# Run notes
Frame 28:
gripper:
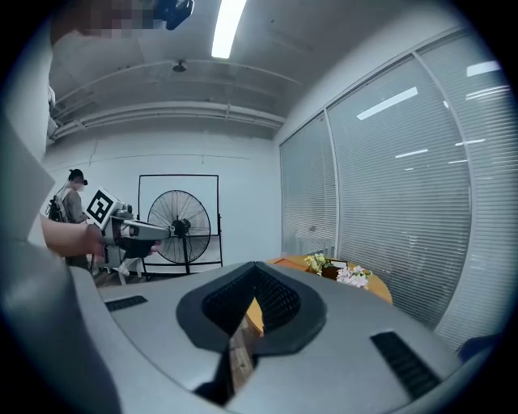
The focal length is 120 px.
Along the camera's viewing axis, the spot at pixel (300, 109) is 154 cm out.
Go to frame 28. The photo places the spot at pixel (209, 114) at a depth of 165 cm.
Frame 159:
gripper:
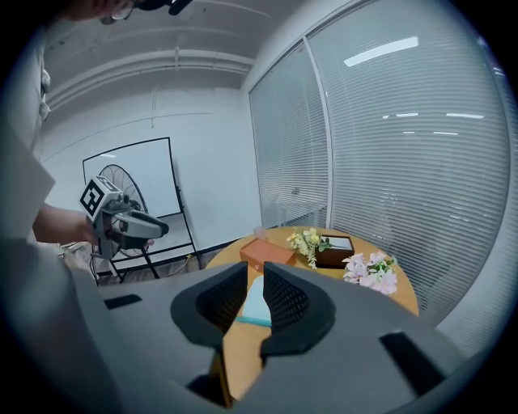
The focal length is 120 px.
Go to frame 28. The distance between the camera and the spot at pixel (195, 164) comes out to 196 cm.
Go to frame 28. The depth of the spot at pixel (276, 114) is 220 cm.
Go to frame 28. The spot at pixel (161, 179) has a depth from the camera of 153 cm.
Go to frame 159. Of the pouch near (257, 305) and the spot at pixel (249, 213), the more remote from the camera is the spot at pixel (249, 213).
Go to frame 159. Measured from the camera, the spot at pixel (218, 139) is 166 cm away.
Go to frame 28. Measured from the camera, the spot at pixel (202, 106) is 149 cm away.
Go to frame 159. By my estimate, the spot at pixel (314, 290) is 6 cm from the camera.
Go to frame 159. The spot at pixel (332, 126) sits 70 cm from the camera.
